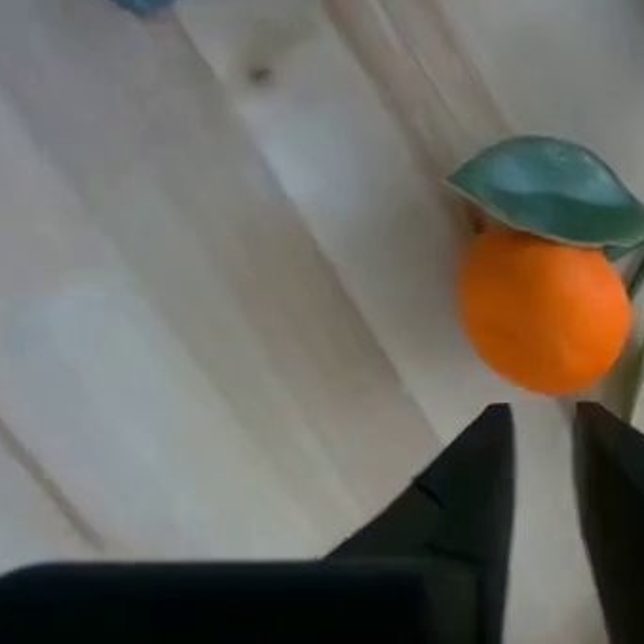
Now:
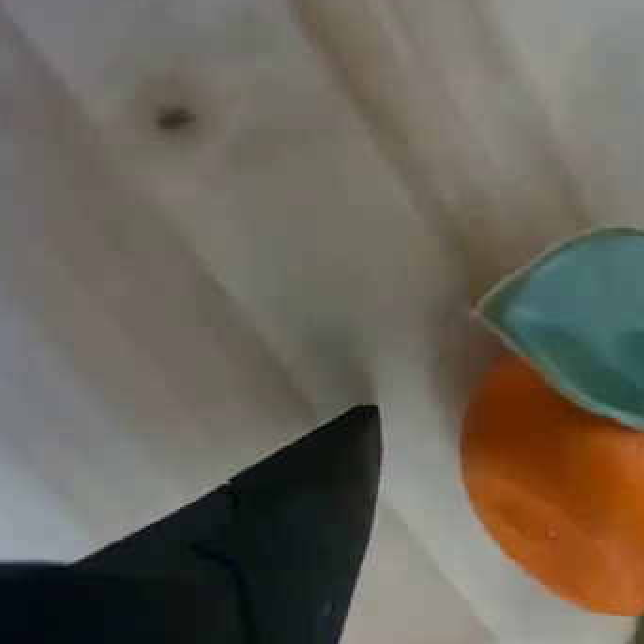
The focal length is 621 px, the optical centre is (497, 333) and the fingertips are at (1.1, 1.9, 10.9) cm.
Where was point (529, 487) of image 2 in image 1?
[500, 302]
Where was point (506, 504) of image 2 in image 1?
[488, 323]
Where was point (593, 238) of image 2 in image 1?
[520, 140]
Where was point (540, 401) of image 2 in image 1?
[498, 240]
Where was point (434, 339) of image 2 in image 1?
[423, 227]
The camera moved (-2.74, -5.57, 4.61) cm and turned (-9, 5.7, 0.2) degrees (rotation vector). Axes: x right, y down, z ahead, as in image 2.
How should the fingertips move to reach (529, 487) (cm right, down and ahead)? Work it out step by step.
Same point in image 1: (500, 302)
Lens distortion: small
Corrected for the turn = (500, 302) rotated by (9, -5.7, -0.2) degrees = (437, 202)
Disparity in y = 202 - 487 = -285 px
Pixels from centre = 202 - 333 = -131 px
Depth = (focal length * move down - pixels from centre * move ahead) / disparity = (621 * (-5.57) - (-131) * 4.61) / (-285) = (-3458.97 - (-603.91)) / (-285) = -2855.06 / (-285) = 10.0 cm
Right of the camera = (x - centre x) * depth / focal length = (529 - 497) * 10.0 / 621 = 0.5 cm
Down from the camera = (y - centre y) * depth / focal length = (487 - 333) * 10.0 / 621 = 2.5 cm
Offset = (right, down, depth) - fingertips = (0.5, 2.5, 10.0) - (1.1, 1.9, 10.9) = (-0.6, 0.6, -0.9) cm
If I closed now, would that point be between the fingertips? yes
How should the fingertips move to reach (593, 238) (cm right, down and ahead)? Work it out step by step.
Same point in image 1: (520, 140)
Lens distortion: small
Corrected for the turn = (520, 140) rotated by (9, -5.7, -0.2) degrees = (457, 26)
Disparity in y = 26 - 238 = -212 px
Pixels from centre = 26 - 333 = -307 px
Depth = (focal length * move down - pixels from centre * move ahead) / disparity = (621 * (-5.57) - (-307) * 4.61) / (-212) = (-3458.97 - (-1415.27)) / (-212) = -2043.7 / (-212) = 9.6 cm
Right of the camera = (x - centre x) * depth / focal length = (593 - 497) * 9.6 / 621 = 1.5 cm
Down from the camera = (y - centre y) * depth / focal length = (238 - 333) * 9.6 / 621 = -1.5 cm
Offset = (right, down, depth) - fingertips = (1.5, -1.5, 9.6) - (1.1, 1.9, 10.9) = (0.4, -3.4, -1.3) cm
If I closed now, would that point be between the fingertips? no
